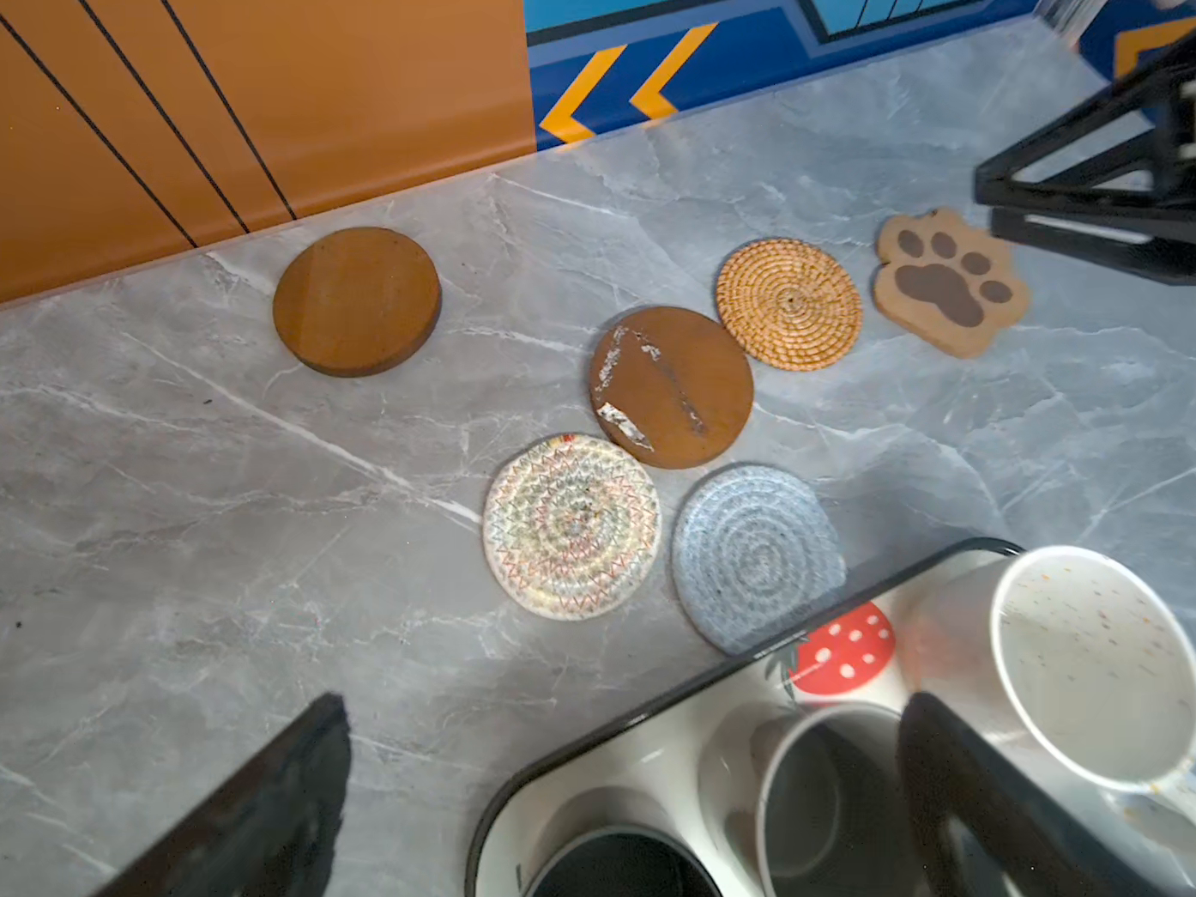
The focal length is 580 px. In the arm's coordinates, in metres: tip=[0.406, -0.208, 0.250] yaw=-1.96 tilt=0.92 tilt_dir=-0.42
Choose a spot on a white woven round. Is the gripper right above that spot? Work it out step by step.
White woven round: at (570, 523)
Going straight down, the gripper lands at: (600, 713)
Offset right in the image ≈ -0.020 m
Offset up in the image ≈ 0.096 m
Image right, in the arm's axes = (cos(yaw), sin(yaw)) = (cos(-1.96), sin(-1.96)) = (-0.379, -0.925)
Image up, in the arm's axes = (-sin(yaw), cos(yaw)) = (0.925, -0.379)
Move = offset right × image right + offset up × image up = -0.020 × (-0.379, -0.925) + 0.096 × (0.925, -0.379) = (0.096, -0.018) m
Target = tip + move = (0.406, -0.208) + (0.096, -0.018) = (0.502, -0.226) m
Distance to move = √(0.096² + (-0.018)²) = 0.098 m
Lined up (within 0.02 m)? 0.098 ≥ 0.02, so no
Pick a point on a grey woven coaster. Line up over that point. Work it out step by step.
Grey woven coaster: at (758, 562)
Going straight down, the gripper lands at: (600, 713)
Offset right in the image ≈ 0.094 m
Offset up in the image ≈ 0.074 m
Image right, in the arm's axes = (cos(yaw), sin(yaw)) = (cos(-1.96), sin(-1.96)) = (-0.379, -0.925)
Image up, in the arm's axes = (-sin(yaw), cos(yaw)) = (0.925, -0.379)
Move = offset right × image right + offset up × image up = 0.094 × (-0.379, -0.925) + 0.074 × (0.925, -0.379) = (0.033, -0.115) m
Target = tip + move = (0.406, -0.208) + (0.033, -0.115) = (0.439, -0.323) m
Distance to move = √(0.033² + (-0.115)²) = 0.120 m
Already lined up (within 0.02 m)? 0.120 ≥ 0.02, so no
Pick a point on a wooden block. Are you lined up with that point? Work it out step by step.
Wooden block: at (952, 293)
Going straight down, the gripper lands at: (600, 713)
Offset right in the image ≈ 0.262 m
Offset up in the image ≈ 0.261 m
Image right, in the arm's axes = (cos(yaw), sin(yaw)) = (cos(-1.96), sin(-1.96)) = (-0.379, -0.925)
Image up, in the arm's axes = (-sin(yaw), cos(yaw)) = (0.925, -0.379)
Move = offset right × image right + offset up × image up = 0.262 × (-0.379, -0.925) + 0.261 × (0.925, -0.379) = (0.142, -0.341) m
Target = tip + move = (0.406, -0.208) + (0.142, -0.341) = (0.548, -0.549) m
Distance to move = √(0.142² + (-0.341)²) = 0.369 m
Lined up (within 0.02 m)? 0.369 ≥ 0.02, so no
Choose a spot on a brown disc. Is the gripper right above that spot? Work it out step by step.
Brown disc: at (358, 293)
Going straight down, the gripper lands at: (600, 713)
Offset right in the image ≈ -0.168 m
Offset up in the image ≈ 0.242 m
Image right, in the arm's axes = (cos(yaw), sin(yaw)) = (cos(-1.96), sin(-1.96)) = (-0.379, -0.925)
Image up, in the arm's axes = (-sin(yaw), cos(yaw)) = (0.925, -0.379)
Move = offset right × image right + offset up × image up = -0.168 × (-0.379, -0.925) + 0.242 × (0.925, -0.379) = (0.288, 0.064) m
Target = tip + move = (0.406, -0.208) + (0.288, 0.064) = (0.694, -0.144) m
Distance to move = √(0.288² + 0.064²) = 0.295 m
Lined up (within 0.02 m)? 0.295 ≥ 0.02, so no
